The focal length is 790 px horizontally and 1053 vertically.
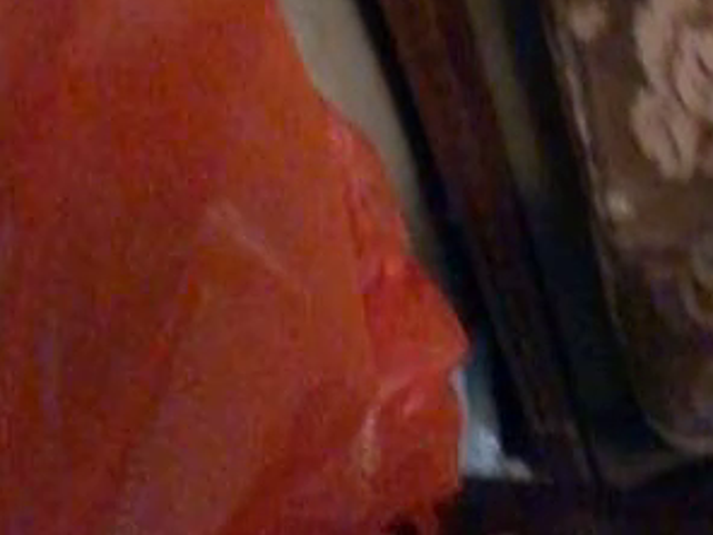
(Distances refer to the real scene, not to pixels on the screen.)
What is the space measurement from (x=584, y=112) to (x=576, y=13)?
3.48 inches

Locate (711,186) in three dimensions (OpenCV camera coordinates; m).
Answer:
(0.362, -0.062, 0.778)

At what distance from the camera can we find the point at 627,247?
2.747 feet

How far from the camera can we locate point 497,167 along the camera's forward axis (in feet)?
3.105

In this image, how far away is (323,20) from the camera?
873 mm

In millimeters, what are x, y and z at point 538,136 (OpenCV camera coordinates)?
(213, -115, 905)

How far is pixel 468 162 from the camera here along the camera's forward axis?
0.944m

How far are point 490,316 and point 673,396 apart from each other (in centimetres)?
30.8

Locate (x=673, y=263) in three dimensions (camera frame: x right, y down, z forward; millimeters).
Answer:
(350, -3, 847)

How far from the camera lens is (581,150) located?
2.517ft

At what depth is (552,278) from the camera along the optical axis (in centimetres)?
106.2

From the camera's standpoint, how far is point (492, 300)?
1.082 m

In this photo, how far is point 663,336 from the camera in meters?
0.926

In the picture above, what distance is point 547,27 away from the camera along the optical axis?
0.703m
